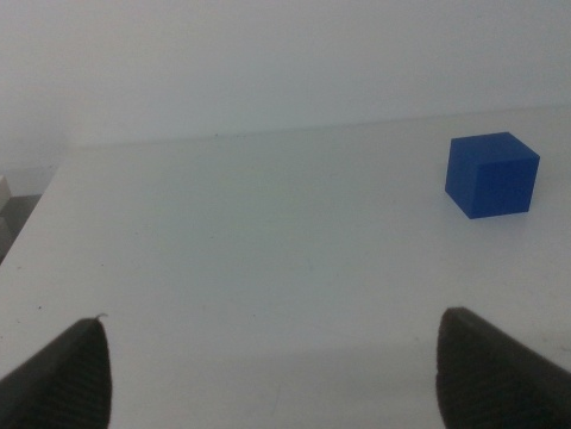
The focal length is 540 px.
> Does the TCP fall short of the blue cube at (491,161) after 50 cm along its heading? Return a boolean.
False
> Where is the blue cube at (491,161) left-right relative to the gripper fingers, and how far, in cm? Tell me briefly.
Laterally, the blue cube at (491,161) lies away from the gripper tips by 17.5 cm right.
